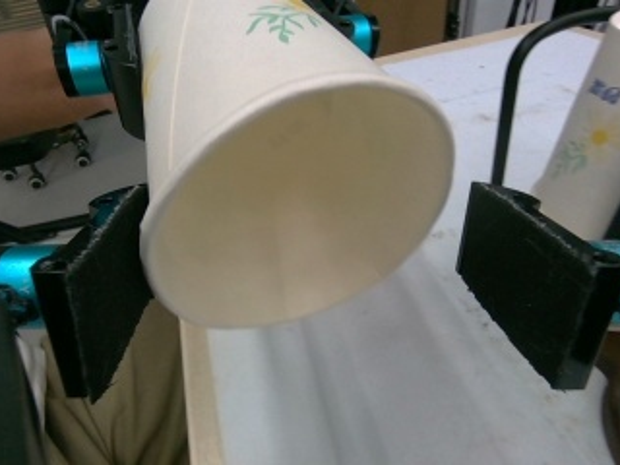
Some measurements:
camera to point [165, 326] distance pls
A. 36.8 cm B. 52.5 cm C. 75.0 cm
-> A. 36.8 cm
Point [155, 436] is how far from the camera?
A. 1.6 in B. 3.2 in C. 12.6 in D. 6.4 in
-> C. 12.6 in
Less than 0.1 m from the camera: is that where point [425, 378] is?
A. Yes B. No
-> B. No
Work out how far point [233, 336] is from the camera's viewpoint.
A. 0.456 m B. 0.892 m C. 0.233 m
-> C. 0.233 m
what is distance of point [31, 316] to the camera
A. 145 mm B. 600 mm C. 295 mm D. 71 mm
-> D. 71 mm
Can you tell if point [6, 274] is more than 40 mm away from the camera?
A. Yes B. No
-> A. Yes
